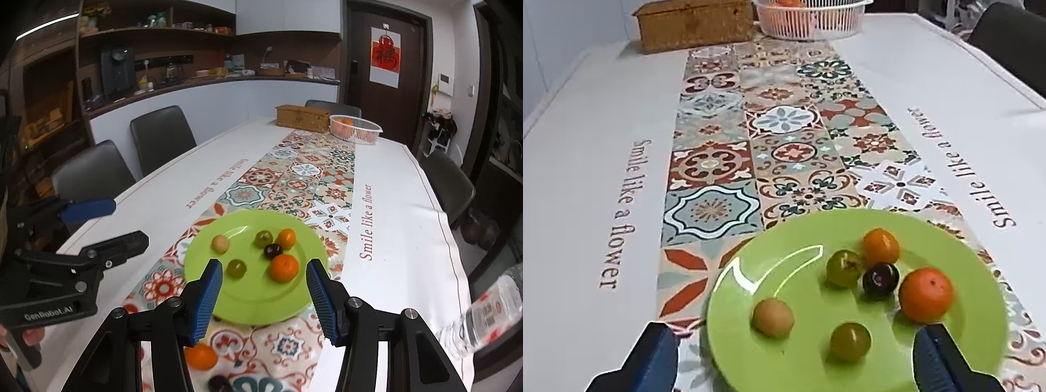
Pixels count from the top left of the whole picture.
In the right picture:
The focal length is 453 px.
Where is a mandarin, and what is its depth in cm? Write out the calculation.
Pixel: (925, 294)
Endpoints: (904, 317), (945, 276)
Apparent size = sqrt((945 - 904)^2 + (317 - 276)^2) = 58 px
True size ≈ 4.1 cm
Depth = focal length * true size / apparent size = 453 * 4.1 / 58 = 32.0 cm
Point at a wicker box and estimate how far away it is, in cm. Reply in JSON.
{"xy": [693, 20], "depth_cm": 88.6}
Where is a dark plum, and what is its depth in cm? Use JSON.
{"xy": [881, 282], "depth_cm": 32.7}
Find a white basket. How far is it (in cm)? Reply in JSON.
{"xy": [811, 10], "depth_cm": 84.9}
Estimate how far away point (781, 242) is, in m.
0.38
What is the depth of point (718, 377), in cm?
29.6
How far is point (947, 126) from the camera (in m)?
0.57
